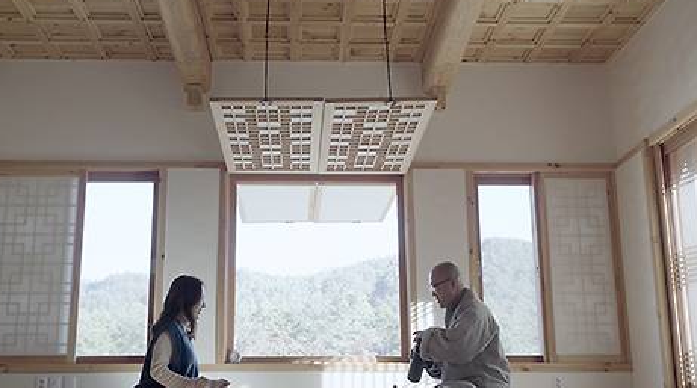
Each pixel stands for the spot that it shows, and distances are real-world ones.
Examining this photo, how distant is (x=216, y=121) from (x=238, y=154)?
74cm

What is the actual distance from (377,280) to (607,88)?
263cm

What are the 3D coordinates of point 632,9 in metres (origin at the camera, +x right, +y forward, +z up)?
(2.16, 6.09, 1.40)

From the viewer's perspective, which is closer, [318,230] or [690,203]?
[690,203]

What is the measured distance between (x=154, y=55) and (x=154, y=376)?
126 inches

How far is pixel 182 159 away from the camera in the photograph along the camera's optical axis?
6557 mm

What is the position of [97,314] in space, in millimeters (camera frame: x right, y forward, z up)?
(-2007, 6269, -967)

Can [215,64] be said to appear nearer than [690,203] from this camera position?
No

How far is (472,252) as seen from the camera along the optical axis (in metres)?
6.51

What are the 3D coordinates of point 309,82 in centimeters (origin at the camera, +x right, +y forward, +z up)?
(-34, 678, 96)

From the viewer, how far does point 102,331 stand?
625 cm

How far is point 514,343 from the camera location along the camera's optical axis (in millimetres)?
6450

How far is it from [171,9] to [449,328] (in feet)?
8.83

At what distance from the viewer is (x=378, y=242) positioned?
6730 mm

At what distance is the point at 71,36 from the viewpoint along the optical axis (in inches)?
249

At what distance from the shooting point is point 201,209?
6.48 m

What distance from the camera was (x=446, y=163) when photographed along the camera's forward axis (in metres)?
6.69

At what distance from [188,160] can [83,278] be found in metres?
1.28

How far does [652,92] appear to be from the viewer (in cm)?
614

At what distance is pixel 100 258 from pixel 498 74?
3725mm
